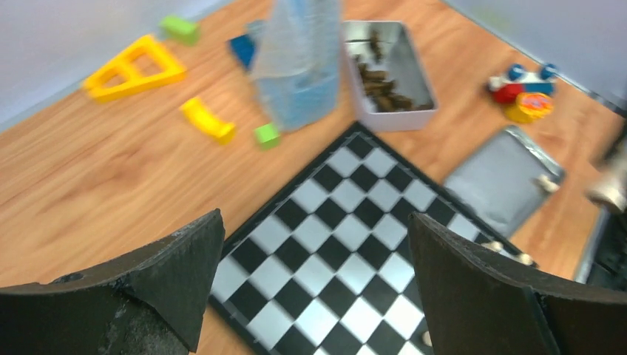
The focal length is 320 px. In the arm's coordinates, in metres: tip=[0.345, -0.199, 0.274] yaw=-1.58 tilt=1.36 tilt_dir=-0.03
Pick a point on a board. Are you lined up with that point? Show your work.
Board: pixel (314, 291)
Where the gripper would land, going straight down: (296, 291)
Gap right in the image ≈ 0.021 m
Gap up in the image ≈ 0.000 m
Image right, in the arm's axes = (cos(yaw), sin(yaw)) = (cos(-1.58), sin(-1.58)) = (-0.009, -1.000)
Image up, in the arm's axes = (-sin(yaw), cos(yaw)) = (1.000, -0.009)
Move = gap right × image right + gap up × image up = 0.021 × (-0.009, -1.000) + 0.000 × (1.000, -0.009) = (0.000, -0.021) m
Goal = tip + move = (0.345, -0.199) + (0.000, -0.021) = (0.345, -0.220) m
Distance to move = √(0.000² + (-0.021)²) = 0.021 m
Lined up (within 0.02 m)? 0.021 ≥ 0.02, so no
